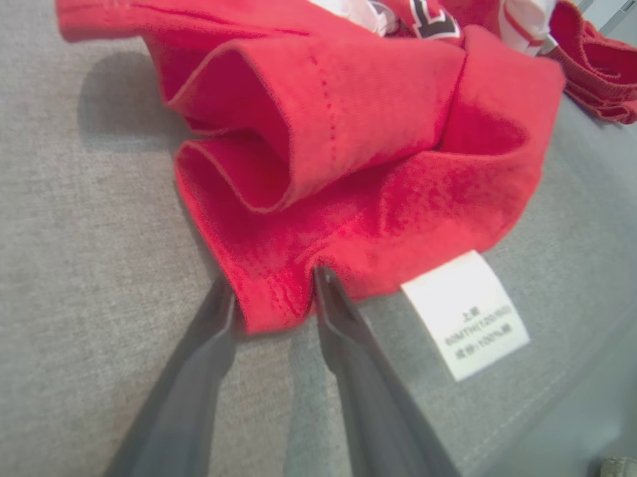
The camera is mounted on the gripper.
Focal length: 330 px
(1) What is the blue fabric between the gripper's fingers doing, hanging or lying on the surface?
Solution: The fabric is red, lying on the surface
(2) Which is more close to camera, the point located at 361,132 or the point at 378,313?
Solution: The point located at 361,132.
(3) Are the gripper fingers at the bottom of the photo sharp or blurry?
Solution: Blurry
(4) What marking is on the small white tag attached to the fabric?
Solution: Printed text with Chinese characters and numbers
